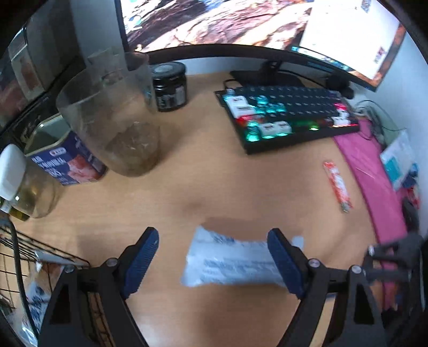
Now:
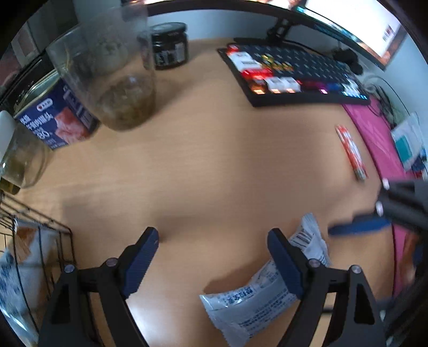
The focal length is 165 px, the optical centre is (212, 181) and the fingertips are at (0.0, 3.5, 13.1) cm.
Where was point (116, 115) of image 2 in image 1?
[124, 162]
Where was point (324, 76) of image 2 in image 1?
[314, 112]
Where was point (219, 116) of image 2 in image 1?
[216, 165]
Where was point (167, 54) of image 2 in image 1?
[168, 97]
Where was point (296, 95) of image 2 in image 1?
[287, 137]
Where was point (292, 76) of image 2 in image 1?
[284, 119]
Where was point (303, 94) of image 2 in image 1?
[294, 135]
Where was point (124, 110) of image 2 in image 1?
[132, 161]
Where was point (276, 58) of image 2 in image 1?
[269, 99]
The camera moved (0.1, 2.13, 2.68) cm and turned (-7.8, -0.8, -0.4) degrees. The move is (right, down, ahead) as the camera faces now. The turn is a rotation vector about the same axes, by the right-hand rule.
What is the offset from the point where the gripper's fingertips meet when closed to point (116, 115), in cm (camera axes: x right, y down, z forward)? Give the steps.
Match in image 1: (124, 162)
Lens distortion: too large to triangulate
Depth ≈ 12.3 cm
Right of the camera ≈ -8.8 cm
Down from the camera ≈ -6.1 cm
Offset = (right, down, depth) − fingertips = (-8.8, -6.1, 12.3) − (0.0, 3.5, 13.1) = (-8.8, -9.6, -0.8) cm
Between the fingers? no
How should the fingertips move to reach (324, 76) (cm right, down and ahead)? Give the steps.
Match in image 1: (314, 112)
Lens distortion: too large to triangulate
Depth ≈ 17.1 cm
Right of the camera ≈ 17.4 cm
Down from the camera ≈ -16.4 cm
Offset = (right, down, depth) − fingertips = (17.4, -16.4, 17.1) − (0.0, 3.5, 13.1) = (17.4, -19.9, 4.0) cm
Between the fingers? no
